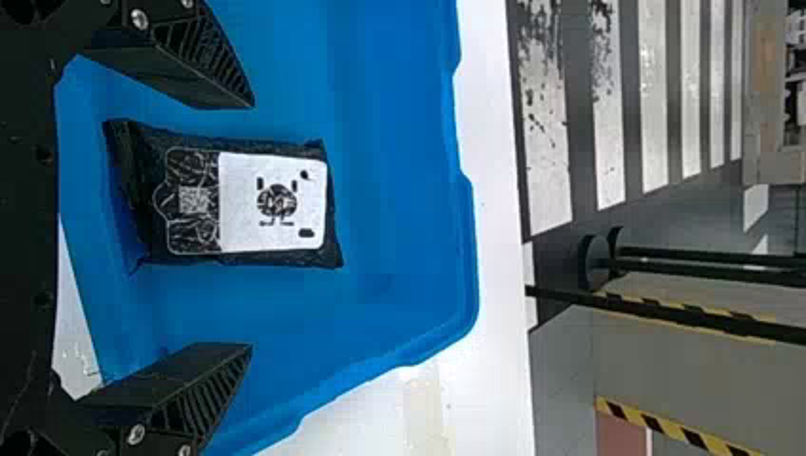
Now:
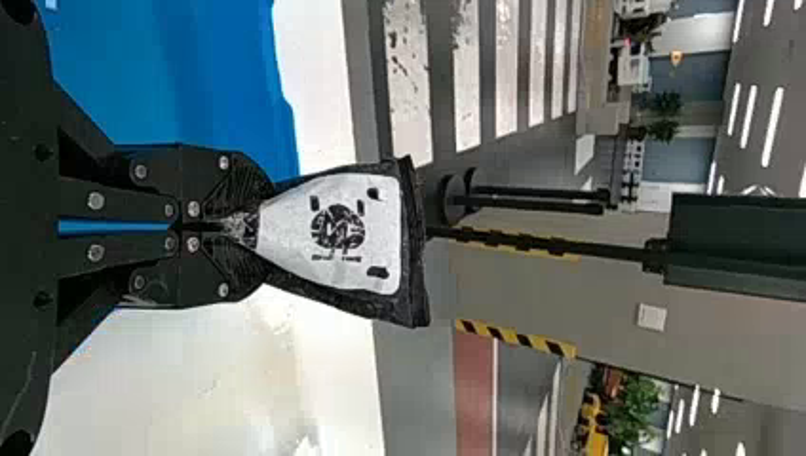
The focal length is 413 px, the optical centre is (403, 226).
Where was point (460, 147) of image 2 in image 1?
[603, 204]
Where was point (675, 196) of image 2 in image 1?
out of view
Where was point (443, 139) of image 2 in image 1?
[583, 197]
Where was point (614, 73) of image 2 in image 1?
[793, 111]
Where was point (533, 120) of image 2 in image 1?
[687, 171]
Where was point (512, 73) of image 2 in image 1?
[660, 121]
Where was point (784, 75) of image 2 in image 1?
out of view
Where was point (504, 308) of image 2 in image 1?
[664, 395]
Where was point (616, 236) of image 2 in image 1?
out of view
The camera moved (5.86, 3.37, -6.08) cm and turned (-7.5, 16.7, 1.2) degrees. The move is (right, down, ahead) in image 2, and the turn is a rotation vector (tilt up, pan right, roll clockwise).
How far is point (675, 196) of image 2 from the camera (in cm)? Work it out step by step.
Match in image 1: out of view, so can't triangulate
Depth by eye ≈ 141.3 cm
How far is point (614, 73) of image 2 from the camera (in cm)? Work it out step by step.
Match in image 1: (793, 111)
Lens distortion: small
Corrected for the turn = (793, 111) rotated by (7.5, -16.7, -1.2) degrees = (618, 73)
Disparity in x = 618 − 614 = 4 px, too small to triangulate
Depth by eye ≈ 807.0 cm
